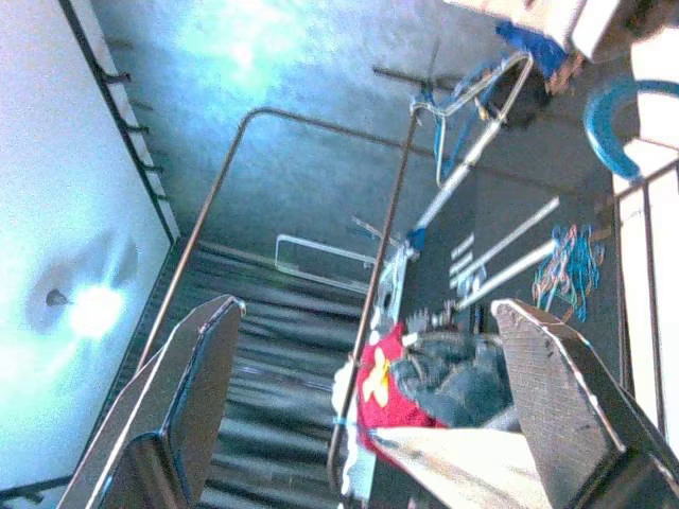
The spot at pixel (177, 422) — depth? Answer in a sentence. The spot at pixel (177, 422) appears at a camera distance of 71 mm.
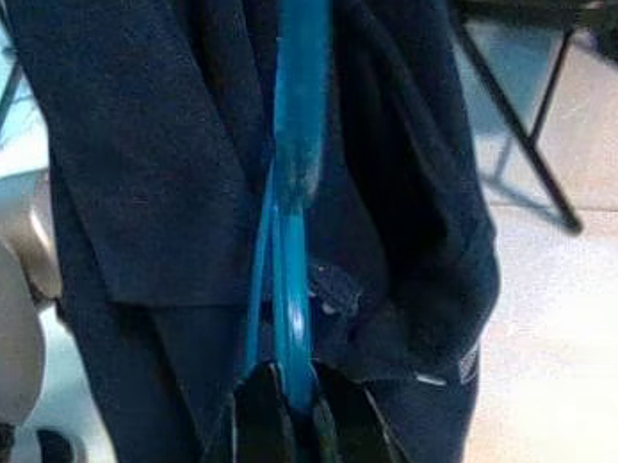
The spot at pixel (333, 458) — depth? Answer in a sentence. The spot at pixel (333, 458) appears at a camera distance of 78 mm.
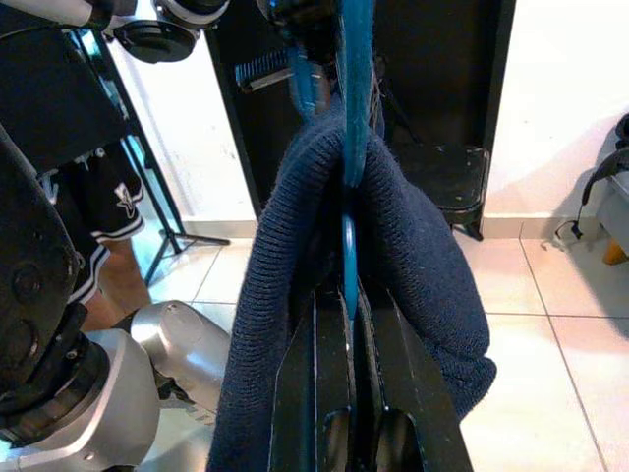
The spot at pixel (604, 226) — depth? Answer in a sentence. The spot at pixel (604, 226) appears at a camera distance of 1078 mm.
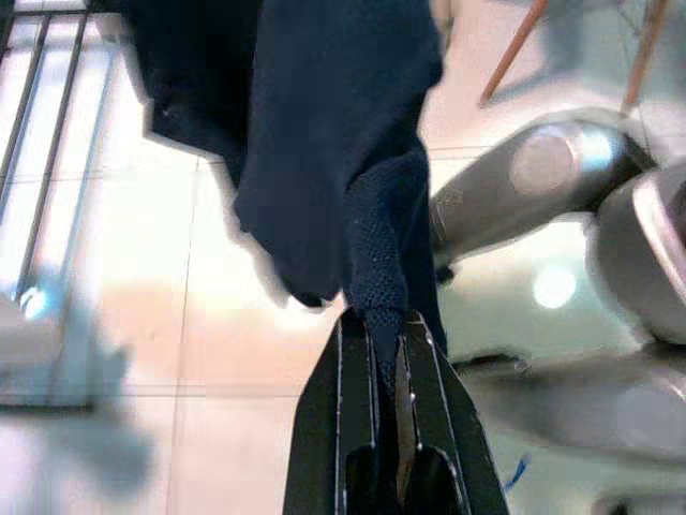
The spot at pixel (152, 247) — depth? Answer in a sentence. The spot at pixel (152, 247) appears at a camera distance of 1072 mm.
